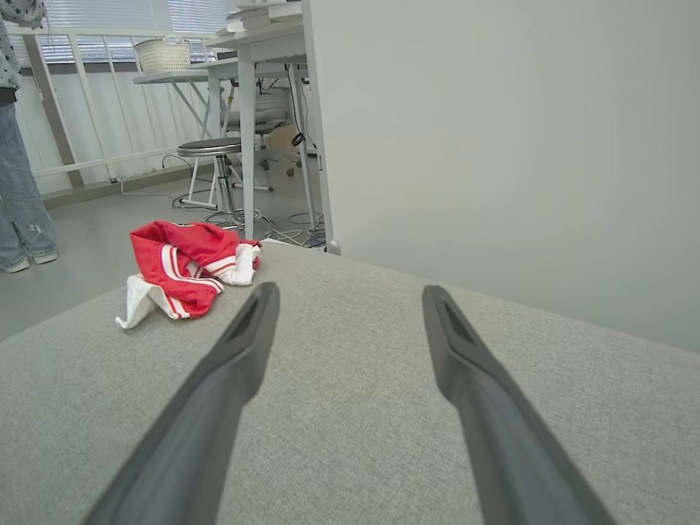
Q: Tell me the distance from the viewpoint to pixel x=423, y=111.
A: The camera is 62.9 cm from pixel x=423, y=111.
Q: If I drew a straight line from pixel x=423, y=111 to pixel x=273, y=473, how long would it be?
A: About 59.5 cm.
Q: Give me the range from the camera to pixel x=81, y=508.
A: Depth: 22.5 cm.
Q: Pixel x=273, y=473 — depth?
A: I'd say 23.2 cm.
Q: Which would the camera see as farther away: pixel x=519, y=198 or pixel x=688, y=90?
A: Probably pixel x=519, y=198.
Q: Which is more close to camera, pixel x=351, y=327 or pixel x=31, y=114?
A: That's pixel x=351, y=327.
